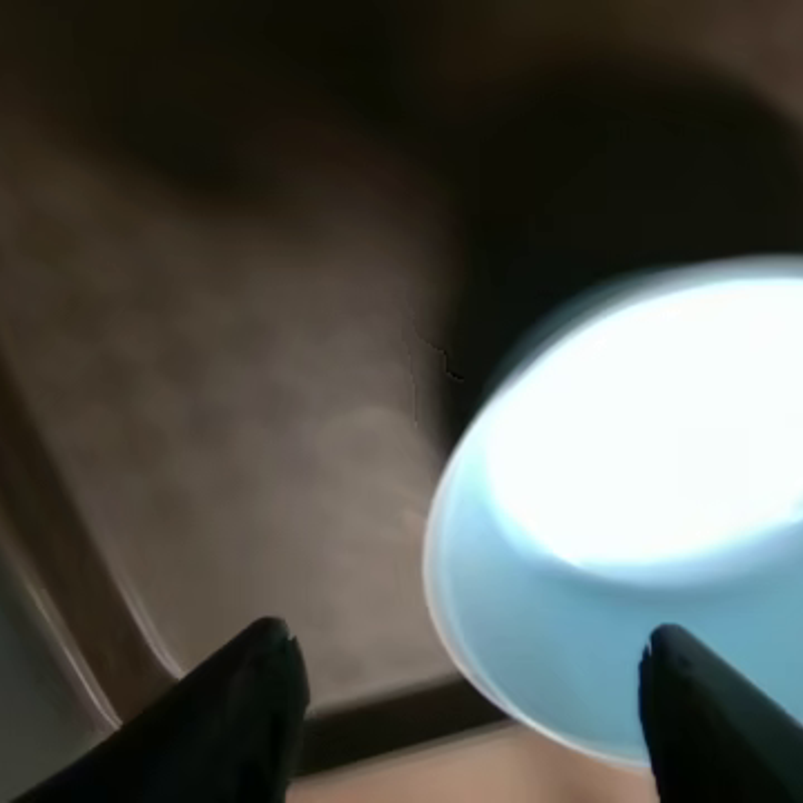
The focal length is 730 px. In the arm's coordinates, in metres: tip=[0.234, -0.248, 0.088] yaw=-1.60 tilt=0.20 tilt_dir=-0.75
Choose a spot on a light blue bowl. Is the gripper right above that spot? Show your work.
Light blue bowl: pixel (748, 469)
Spot straight below the gripper: (416, 425)
Offset right in the image ~ 0.084 m
Offset up in the image ~ -0.011 m
Image right, in the arm's axes = (cos(yaw), sin(yaw)) = (cos(-1.60), sin(-1.60)) = (-0.029, -1.000)
Image up, in the arm's axes = (-sin(yaw), cos(yaw)) = (1.000, -0.029)
Move = offset right * image right + offset up * image up = 0.084 * (-0.029, -1.000) + (-0.011) * (1.000, -0.029) = (-0.013, -0.084) m
New position = tip + move = (0.234, -0.248) + (-0.013, -0.084) = (0.221, -0.332) m
Distance to move = sqrt((-0.013)**2 + (-0.084)**2) = 0.085 m
Lined up (within 0.02 m)? 0.085 >= 0.02, so no
